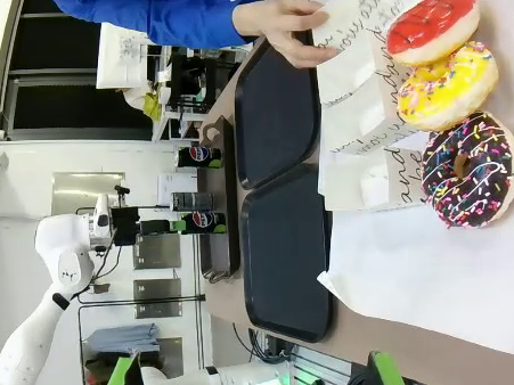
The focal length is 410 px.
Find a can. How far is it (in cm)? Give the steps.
Position in the image: (196, 156)
Opposite edges: (177, 156), (221, 156)
Apparent span = 221 - 177 = 44 px
Actual span ~ 11.0 cm
Distance = focal length * actual span / apparent span = 410 * 11.0 / 44 = 102.5 cm
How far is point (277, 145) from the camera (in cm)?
70.1
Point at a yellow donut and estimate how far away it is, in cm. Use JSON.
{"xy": [442, 91], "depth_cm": 25.6}
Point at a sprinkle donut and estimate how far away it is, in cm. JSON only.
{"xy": [473, 162], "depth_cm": 26.2}
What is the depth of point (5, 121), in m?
3.601
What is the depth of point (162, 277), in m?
4.282
